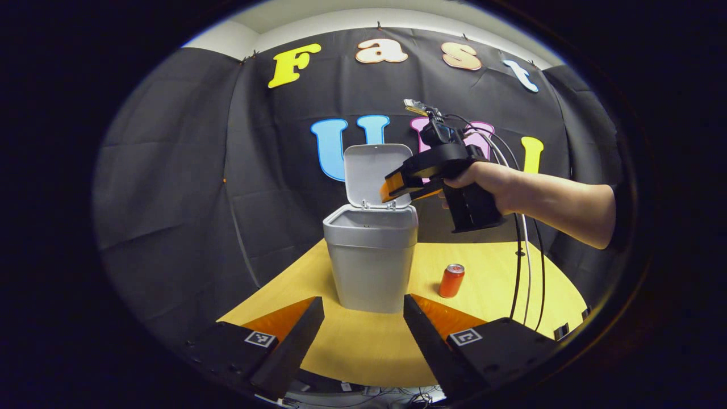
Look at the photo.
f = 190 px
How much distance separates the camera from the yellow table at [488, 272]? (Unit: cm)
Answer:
It's roughly 53.8 cm from the lens.
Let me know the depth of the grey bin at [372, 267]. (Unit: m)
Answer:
About 0.382 m from the camera.
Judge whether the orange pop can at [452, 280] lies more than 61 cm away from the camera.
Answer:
no
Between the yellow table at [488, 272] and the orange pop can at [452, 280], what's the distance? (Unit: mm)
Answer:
It comes to 245 mm.
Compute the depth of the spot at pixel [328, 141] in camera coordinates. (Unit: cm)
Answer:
71.4 cm, roughly.
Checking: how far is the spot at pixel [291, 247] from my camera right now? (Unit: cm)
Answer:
Around 103.0 cm.
